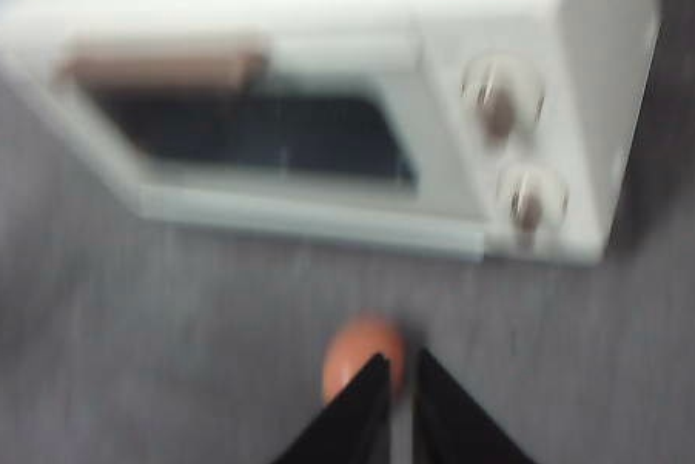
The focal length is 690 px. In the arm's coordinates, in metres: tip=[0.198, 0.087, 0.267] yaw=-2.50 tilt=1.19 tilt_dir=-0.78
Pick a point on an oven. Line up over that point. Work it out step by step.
Oven: pixel (353, 70)
Where the gripper would land: below the picture
Gap right in the picture ≈ -0.049 m
Gap up in the picture ≈ 0.218 m
Picture right, in the arm's axes = (cos(yaw), sin(yaw)) = (cos(-2.50), sin(-2.50)) = (-0.801, -0.598)
Picture up, in the arm's axes = (-sin(yaw), cos(yaw)) = (0.598, -0.801)
Move = gap right * picture right + gap up * picture up = -0.049 * (-0.801, -0.598) + 0.218 * (0.598, -0.801) = (0.170, -0.145) m
New position = tip + move = (0.198, 0.087) + (0.170, -0.145) = (0.368, -0.058) m
Length of the move = sqrt(0.170^2 + (-0.145)^2) = 0.223 m
Lined up to begin with (within 0.02 m)? 0.223 >= 0.02, so no
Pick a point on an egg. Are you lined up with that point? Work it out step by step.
Egg: pixel (353, 352)
Where the gripper would land: below the picture
Gap right in the picture ≈ -0.100 m
Gap up in the picture ≈ 0.151 m
Picture right, in the arm's axes = (cos(yaw), sin(yaw)) = (cos(-2.50), sin(-2.50)) = (-0.801, -0.598)
Picture up, in the arm's axes = (-sin(yaw), cos(yaw)) = (0.598, -0.801)
Move = gap right * picture right + gap up * picture up = -0.100 * (-0.801, -0.598) + 0.151 * (0.598, -0.801) = (0.170, -0.061) m
New position = tip + move = (0.198, 0.087) + (0.170, -0.061) = (0.368, 0.026) m
Length of the move = sqrt(0.170^2 + (-0.061)^2) = 0.181 m
Lined up (within 0.02 m)? 0.181 >= 0.02, so no
